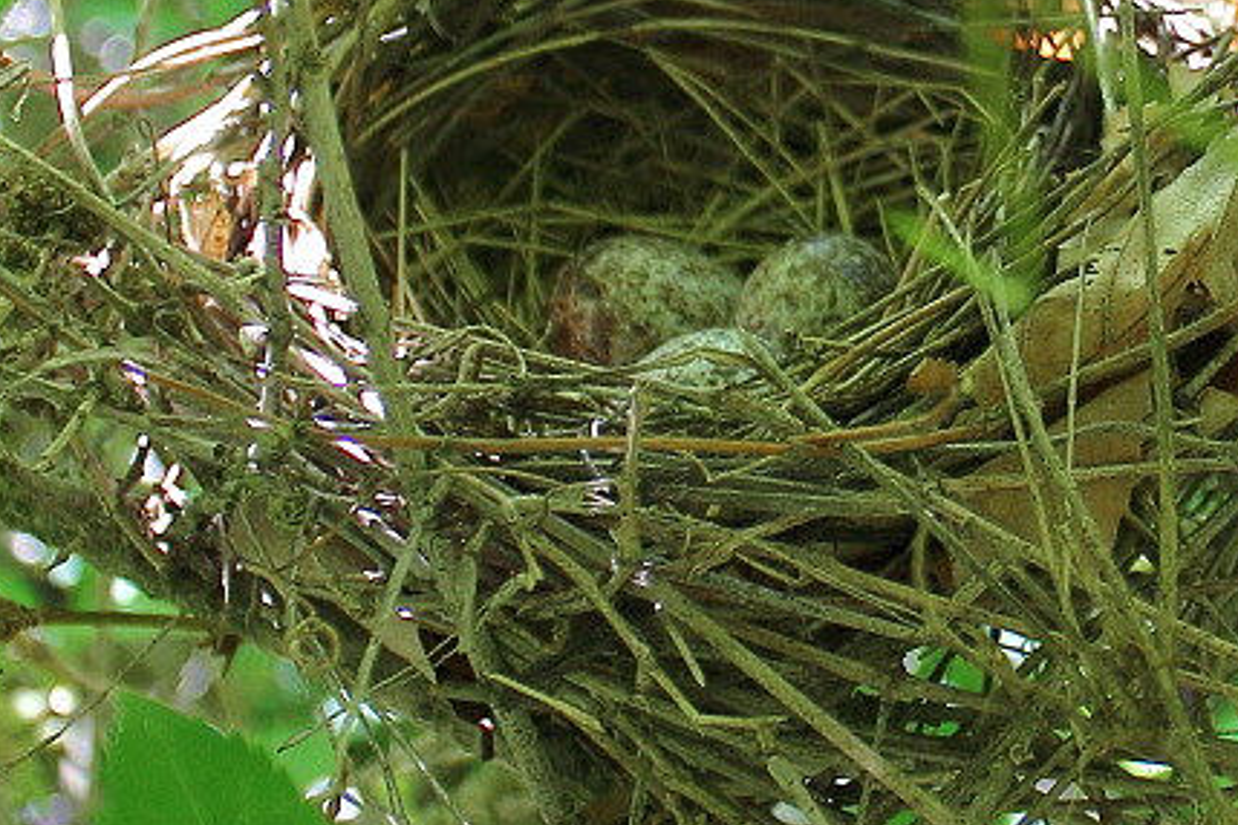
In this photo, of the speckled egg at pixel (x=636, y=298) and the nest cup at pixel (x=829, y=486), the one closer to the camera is the nest cup.
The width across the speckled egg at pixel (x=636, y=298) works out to 15 mm.
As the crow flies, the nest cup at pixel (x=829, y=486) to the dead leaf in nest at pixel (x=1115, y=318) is 34 mm.
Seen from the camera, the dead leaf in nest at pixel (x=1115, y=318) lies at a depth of 307 mm.
